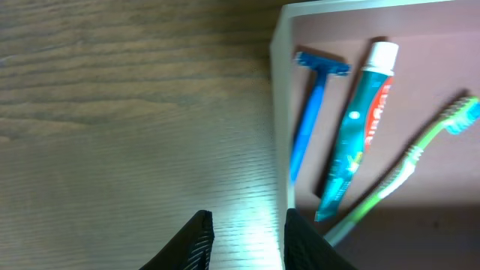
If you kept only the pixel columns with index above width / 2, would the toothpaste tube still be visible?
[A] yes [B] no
[A]
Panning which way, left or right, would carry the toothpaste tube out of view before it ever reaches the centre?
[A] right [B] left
[B]
